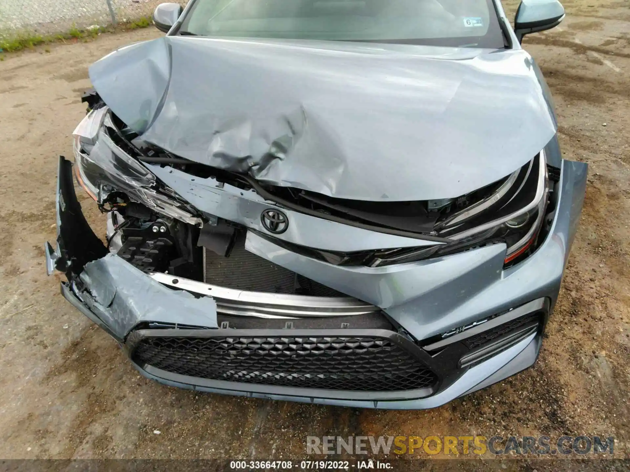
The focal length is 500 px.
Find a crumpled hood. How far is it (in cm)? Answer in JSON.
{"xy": [335, 112], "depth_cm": 166.5}
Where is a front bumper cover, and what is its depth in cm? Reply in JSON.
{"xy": [181, 308], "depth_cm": 162.9}
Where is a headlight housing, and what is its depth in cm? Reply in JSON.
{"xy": [491, 219], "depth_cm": 160.2}
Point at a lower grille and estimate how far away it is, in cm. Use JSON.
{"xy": [289, 362], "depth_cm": 162.0}
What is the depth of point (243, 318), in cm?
162.4
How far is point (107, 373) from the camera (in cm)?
214.4
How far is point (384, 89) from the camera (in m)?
1.748
